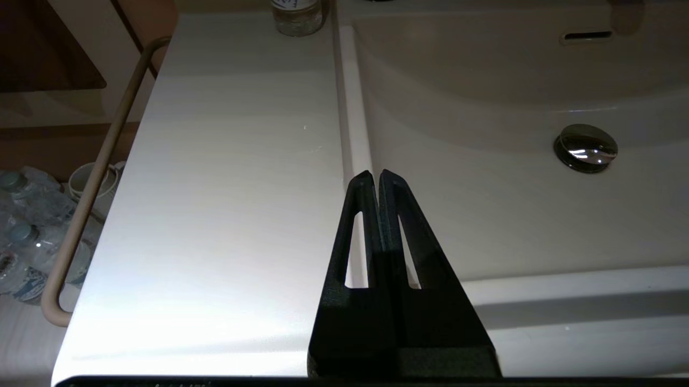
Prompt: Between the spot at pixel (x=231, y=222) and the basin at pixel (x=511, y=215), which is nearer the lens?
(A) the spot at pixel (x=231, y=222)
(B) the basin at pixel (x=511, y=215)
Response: A

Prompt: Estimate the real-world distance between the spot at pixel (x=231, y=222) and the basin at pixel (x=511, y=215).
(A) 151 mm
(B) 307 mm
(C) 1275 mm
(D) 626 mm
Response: B

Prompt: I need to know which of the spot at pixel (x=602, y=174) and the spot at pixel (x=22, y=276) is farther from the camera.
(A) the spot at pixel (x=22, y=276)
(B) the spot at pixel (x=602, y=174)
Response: A

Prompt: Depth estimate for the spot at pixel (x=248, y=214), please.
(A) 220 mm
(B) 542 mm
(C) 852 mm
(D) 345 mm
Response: D

